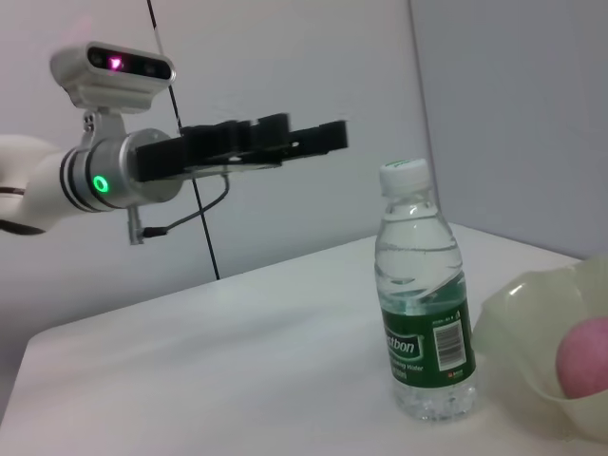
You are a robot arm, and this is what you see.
Edge to edge, the bottle spans 0.059 meters.
Measured from the camera, the bottle is 0.371 meters away.
End to end, the bottle spans about 0.177 meters.
